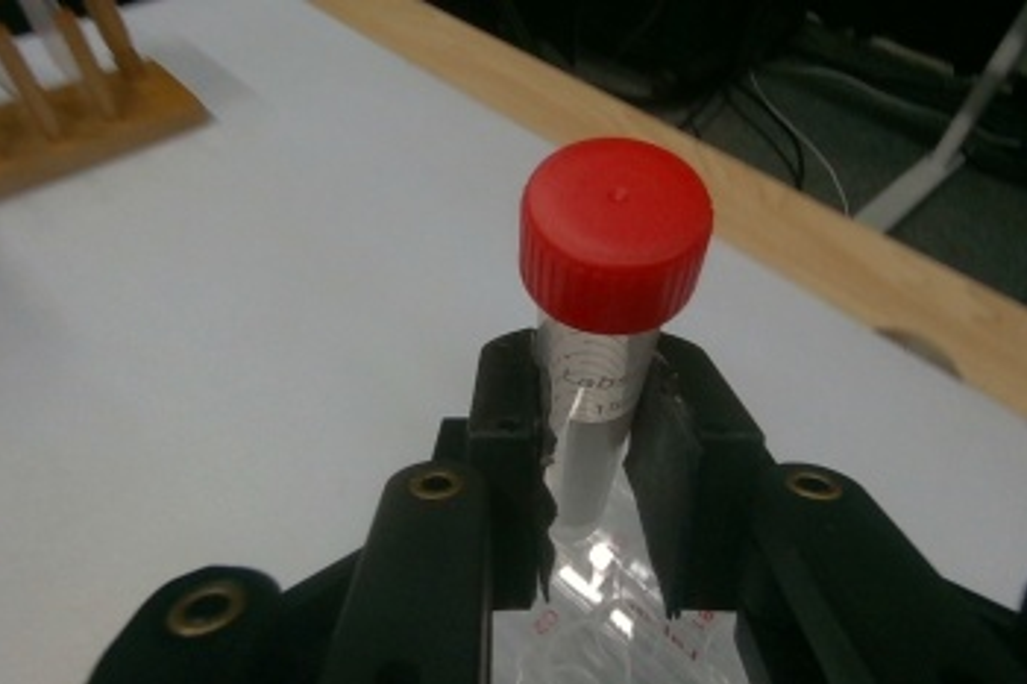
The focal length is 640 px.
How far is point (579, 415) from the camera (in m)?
0.089
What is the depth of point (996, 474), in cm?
24.4
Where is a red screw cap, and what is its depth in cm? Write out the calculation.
Pixel: (614, 201)
Edges: (616, 139), (616, 333)
Apparent size = 333 - 139 = 194 px
Actual size ≈ 2.1 cm
Depth = focal length * actual size / apparent size = 640 * 2.1 / 194 = 6.9 cm
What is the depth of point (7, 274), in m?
0.290
